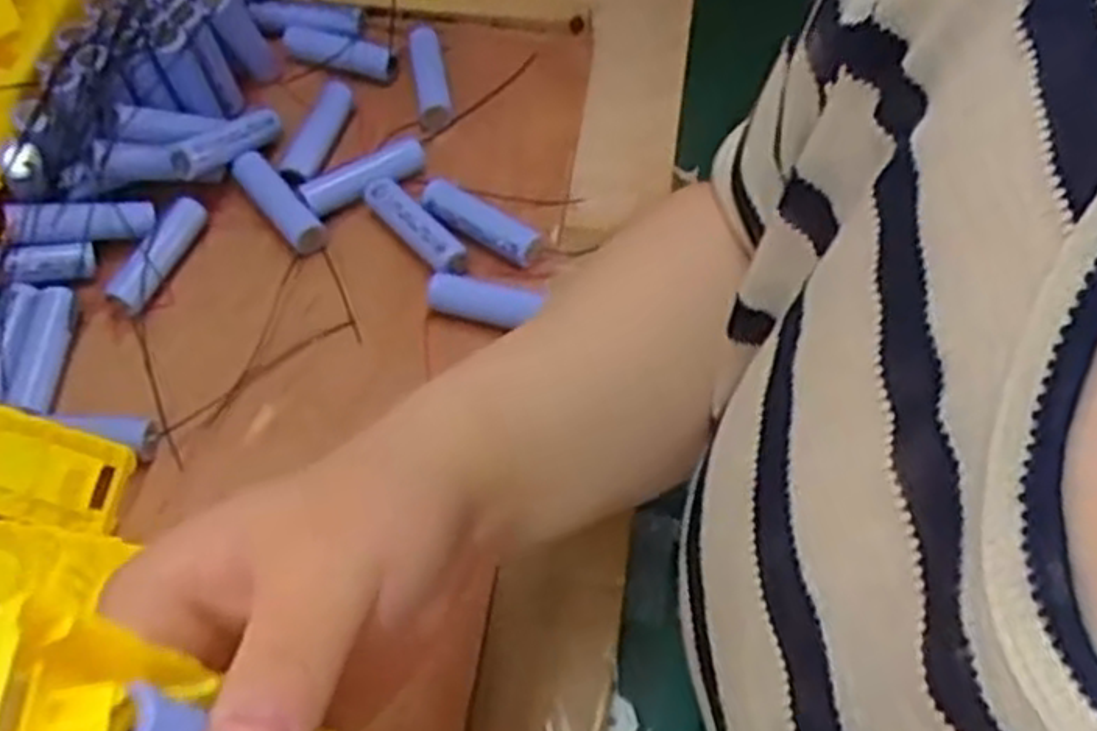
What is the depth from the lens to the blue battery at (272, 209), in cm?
53.6
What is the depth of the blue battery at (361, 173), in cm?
54.7
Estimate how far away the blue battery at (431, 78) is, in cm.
58.5
